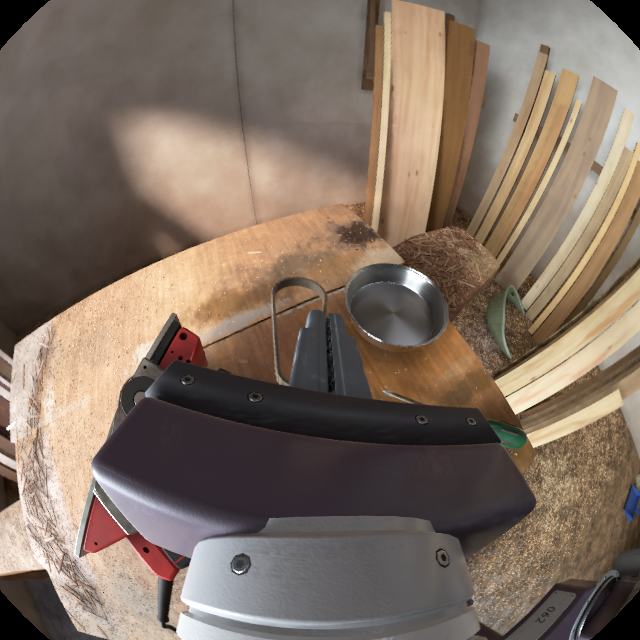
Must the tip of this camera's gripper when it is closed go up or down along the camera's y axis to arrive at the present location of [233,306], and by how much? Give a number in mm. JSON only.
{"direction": "up", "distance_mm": 26}

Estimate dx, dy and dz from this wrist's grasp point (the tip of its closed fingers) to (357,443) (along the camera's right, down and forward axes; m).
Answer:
(0.007, 0.026, -0.129)

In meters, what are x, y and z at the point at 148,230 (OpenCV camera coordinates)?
(-1.182, -0.617, 1.385)

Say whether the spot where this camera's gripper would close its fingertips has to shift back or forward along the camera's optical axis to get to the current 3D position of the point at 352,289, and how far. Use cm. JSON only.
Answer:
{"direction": "forward", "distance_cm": 17.6}

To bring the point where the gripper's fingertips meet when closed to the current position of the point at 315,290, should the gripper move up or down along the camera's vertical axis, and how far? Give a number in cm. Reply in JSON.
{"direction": "up", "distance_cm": 3.2}

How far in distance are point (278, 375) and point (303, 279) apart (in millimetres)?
102

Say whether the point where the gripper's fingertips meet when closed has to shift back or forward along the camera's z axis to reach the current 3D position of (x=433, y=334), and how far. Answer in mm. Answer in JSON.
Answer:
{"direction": "forward", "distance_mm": 138}

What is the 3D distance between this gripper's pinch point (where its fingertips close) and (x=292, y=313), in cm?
18.6

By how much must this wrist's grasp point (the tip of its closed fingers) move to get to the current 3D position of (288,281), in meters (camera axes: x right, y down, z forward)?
(-0.031, -0.039, 0.038)

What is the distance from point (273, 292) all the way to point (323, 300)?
0.04 m

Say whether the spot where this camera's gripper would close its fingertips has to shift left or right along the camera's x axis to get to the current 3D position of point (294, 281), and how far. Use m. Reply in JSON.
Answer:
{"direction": "left", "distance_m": 0.026}

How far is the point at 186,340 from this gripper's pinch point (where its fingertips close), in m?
0.14

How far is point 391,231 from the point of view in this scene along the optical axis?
1303 millimetres

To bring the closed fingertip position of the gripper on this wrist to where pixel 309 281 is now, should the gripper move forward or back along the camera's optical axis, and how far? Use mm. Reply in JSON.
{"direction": "forward", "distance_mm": 40}

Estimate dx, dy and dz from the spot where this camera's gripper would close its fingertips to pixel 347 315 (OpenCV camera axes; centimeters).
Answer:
(3.7, -1.1, 18.1)

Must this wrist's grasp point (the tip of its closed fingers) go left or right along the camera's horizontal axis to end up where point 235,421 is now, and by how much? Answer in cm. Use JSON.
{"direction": "left", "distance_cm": 2.3}

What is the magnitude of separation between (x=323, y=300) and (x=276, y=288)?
4.2 cm

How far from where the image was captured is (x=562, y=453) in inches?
31.97

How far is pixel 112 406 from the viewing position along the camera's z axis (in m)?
0.27

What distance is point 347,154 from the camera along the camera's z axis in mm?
1602
